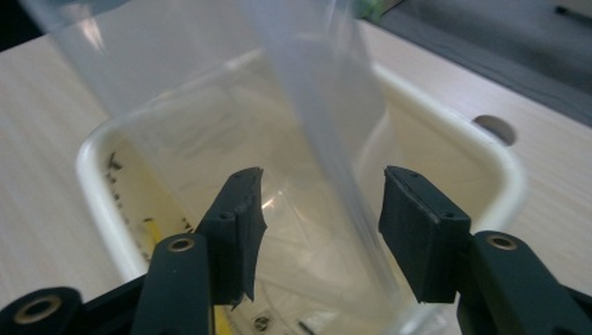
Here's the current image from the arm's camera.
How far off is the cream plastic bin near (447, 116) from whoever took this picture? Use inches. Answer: roughly 6.2 inches
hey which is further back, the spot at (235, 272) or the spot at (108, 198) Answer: the spot at (108, 198)
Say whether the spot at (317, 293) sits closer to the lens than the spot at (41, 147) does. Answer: yes
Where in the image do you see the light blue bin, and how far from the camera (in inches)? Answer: not found
